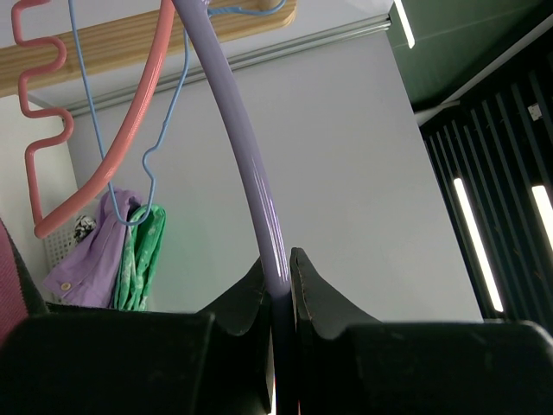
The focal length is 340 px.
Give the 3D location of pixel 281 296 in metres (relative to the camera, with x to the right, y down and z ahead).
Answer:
(0.000, 0.025, 0.094)

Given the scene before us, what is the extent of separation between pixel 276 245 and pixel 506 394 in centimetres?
6.9

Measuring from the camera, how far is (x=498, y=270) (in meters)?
2.545

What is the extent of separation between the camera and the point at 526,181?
6.999ft

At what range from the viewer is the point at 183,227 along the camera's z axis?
92.9 cm

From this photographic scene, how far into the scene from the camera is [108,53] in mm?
365

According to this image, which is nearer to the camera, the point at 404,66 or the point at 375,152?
the point at 375,152

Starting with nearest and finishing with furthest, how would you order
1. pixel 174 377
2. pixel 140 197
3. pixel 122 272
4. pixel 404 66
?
pixel 174 377, pixel 122 272, pixel 140 197, pixel 404 66

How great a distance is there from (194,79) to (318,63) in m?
0.351

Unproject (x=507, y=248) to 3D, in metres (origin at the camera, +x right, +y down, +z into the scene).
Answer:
(1.627, 0.290, 2.396)

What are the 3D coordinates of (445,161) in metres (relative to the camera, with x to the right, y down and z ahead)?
(1.367, -0.389, 2.789)

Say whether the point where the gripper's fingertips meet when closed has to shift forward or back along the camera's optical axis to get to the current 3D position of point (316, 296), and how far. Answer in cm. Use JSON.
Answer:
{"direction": "back", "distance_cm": 5.9}

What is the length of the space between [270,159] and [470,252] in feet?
8.086

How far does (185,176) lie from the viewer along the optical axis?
0.938 metres

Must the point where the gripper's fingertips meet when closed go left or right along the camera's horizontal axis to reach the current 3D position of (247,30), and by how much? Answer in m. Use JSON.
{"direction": "left", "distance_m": 0.037}

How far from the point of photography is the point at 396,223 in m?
0.910

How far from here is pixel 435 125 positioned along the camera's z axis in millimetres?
2824

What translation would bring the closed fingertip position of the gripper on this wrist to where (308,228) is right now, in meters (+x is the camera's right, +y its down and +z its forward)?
(0.072, 0.037, 0.765)

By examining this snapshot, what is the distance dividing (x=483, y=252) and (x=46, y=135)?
9.387 ft

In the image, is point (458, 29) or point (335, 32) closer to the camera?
point (335, 32)

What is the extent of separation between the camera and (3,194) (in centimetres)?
64.2

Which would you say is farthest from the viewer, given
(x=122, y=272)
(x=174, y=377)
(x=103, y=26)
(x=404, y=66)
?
(x=404, y=66)

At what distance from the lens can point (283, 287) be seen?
9.6cm

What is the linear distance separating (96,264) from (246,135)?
0.638m

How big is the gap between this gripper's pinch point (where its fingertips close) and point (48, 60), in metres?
0.381

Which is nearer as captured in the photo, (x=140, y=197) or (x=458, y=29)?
(x=140, y=197)

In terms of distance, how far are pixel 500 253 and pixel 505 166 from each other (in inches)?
26.55
